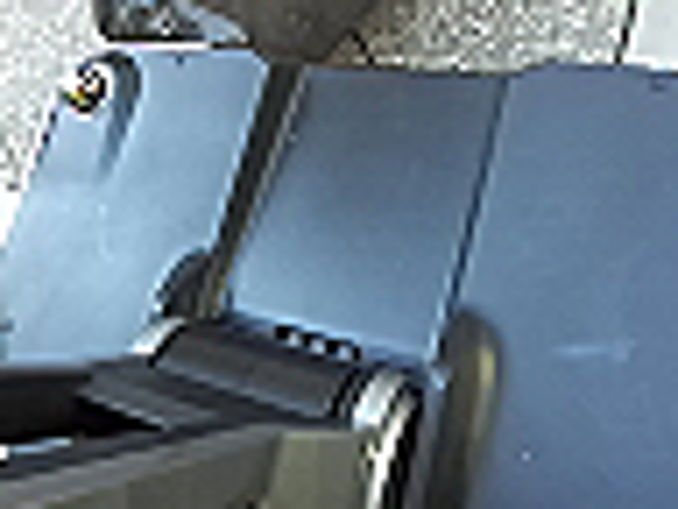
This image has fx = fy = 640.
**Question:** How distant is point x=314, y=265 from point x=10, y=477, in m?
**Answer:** 0.359 meters

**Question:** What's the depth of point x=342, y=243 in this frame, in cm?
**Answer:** 50.2 centimeters

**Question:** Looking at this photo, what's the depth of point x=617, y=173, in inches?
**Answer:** 17.1 inches

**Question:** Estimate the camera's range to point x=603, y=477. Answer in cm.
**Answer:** 40.2 centimeters

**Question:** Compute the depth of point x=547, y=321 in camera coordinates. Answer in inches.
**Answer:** 16.8 inches

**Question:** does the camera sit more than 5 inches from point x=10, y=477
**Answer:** yes

